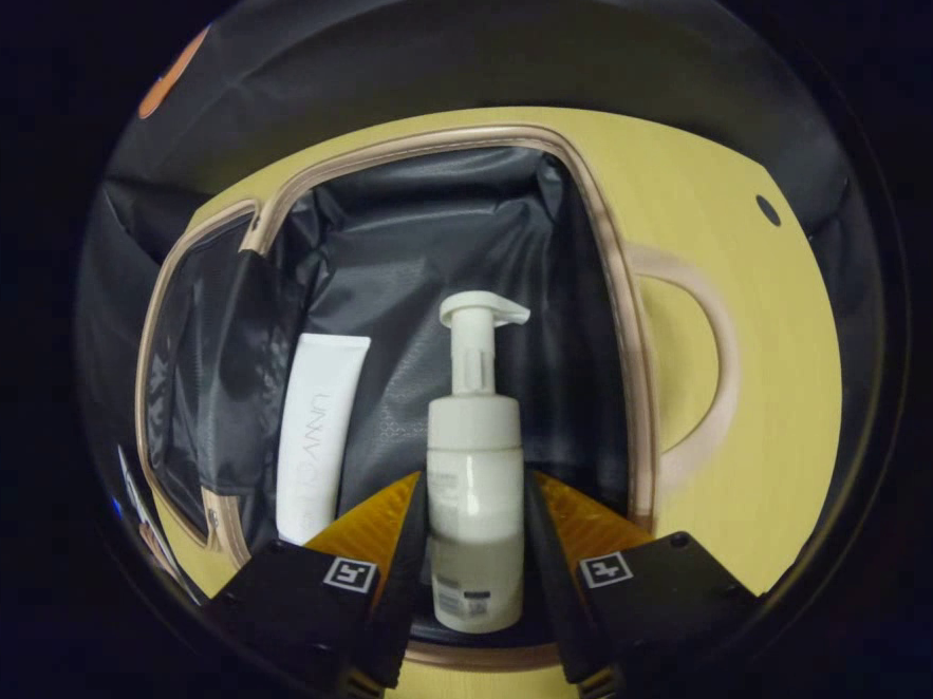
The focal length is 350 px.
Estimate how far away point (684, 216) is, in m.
0.282
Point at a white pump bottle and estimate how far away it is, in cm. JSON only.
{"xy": [474, 475], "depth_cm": 11.3}
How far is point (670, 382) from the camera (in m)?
0.243
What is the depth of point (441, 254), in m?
0.265
